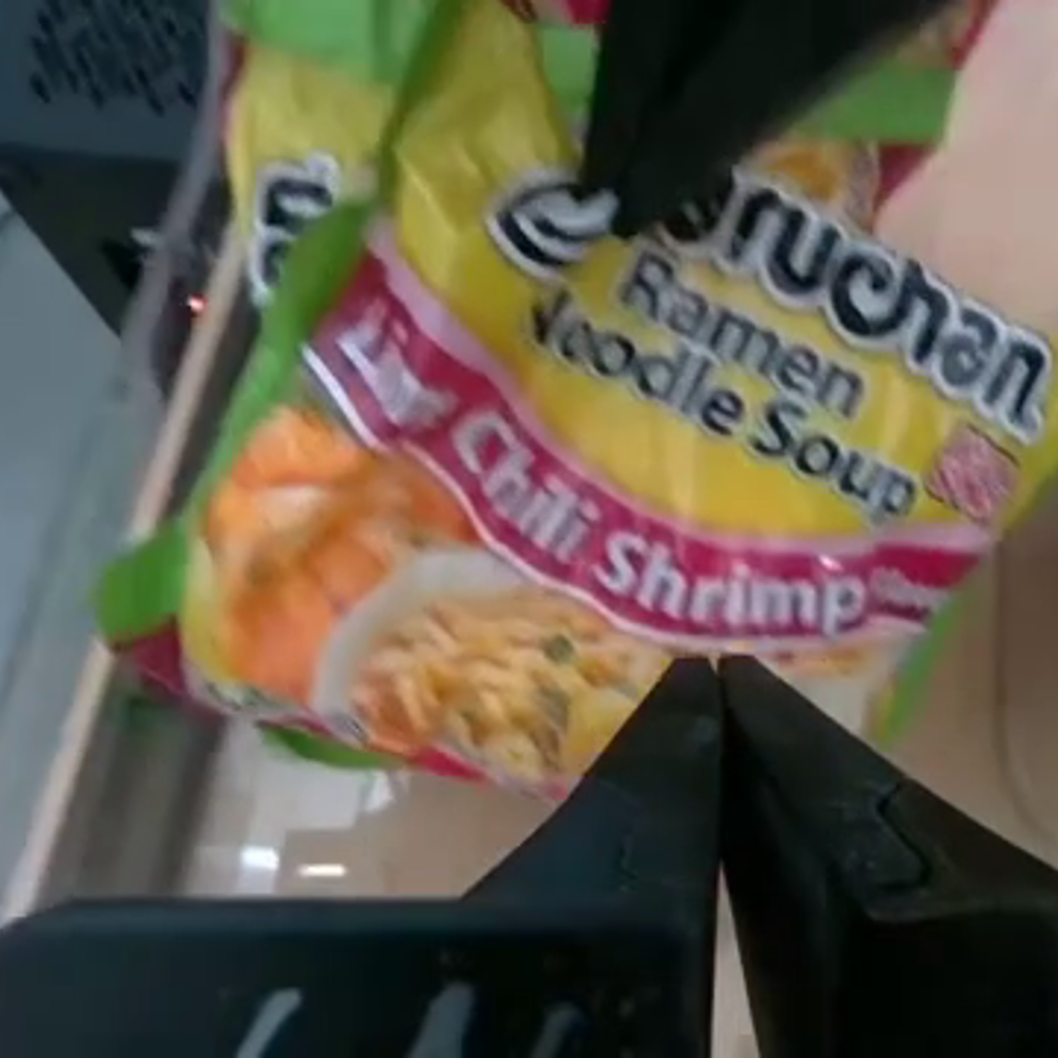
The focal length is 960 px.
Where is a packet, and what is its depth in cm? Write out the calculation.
Location: (601, 454)
Opposite edges: (267, 308), (888, 667)
Apparent size = √((888 − 267)² + (667 − 308)²) = 717 px
Physical size ≈ 10.3 cm
Depth = focal length × physical size / apparent size = 960 × 10.3 / 717 = 13.8 cm
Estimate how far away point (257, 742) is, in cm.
20.9
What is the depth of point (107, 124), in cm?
53.3
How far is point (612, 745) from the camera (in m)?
0.080
